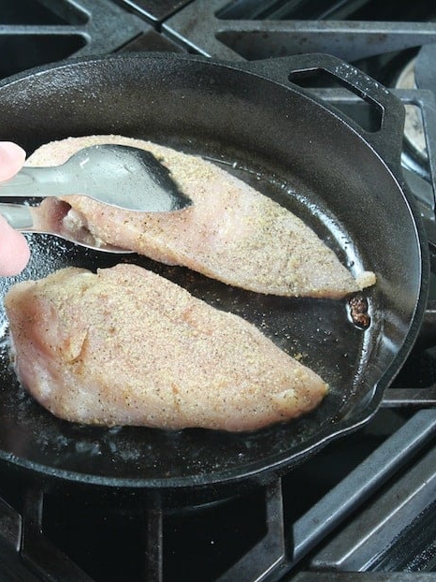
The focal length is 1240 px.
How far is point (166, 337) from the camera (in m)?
0.659
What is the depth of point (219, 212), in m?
0.712
